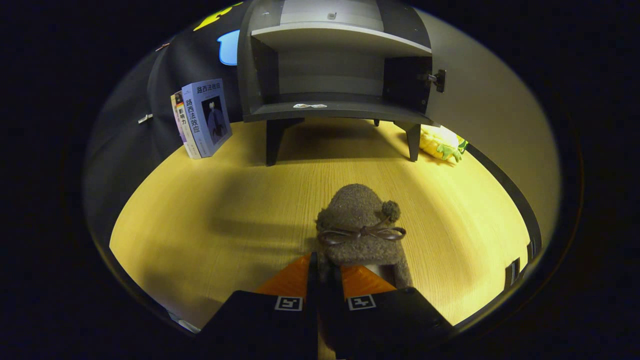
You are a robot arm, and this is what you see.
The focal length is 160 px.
1. I want to know how far the dark shoe cabinet at pixel <335, 107> is from the camera. Report lengths in millimeters.
about 233 millimetres
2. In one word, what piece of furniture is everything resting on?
Table
3. Can you tell how far the small white scrap at pixel <310, 106> is from the camera, in millimeters?
about 242 millimetres
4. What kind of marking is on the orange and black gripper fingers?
Each finger has a small black-and-white square marker on it.
5. Estimate how far the wooden table at pixel <210, 210> lies from the small white scrap at pixel <310, 106> in the physical scene. Report lengths in millimeters.
about 260 millimetres
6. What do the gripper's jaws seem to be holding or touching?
A fuzzy brown plush-like object
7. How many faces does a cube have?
A cube has six faces.
8. distance from camera to the spot at pixel <341, 294>, in millimeters?
about 74 millimetres
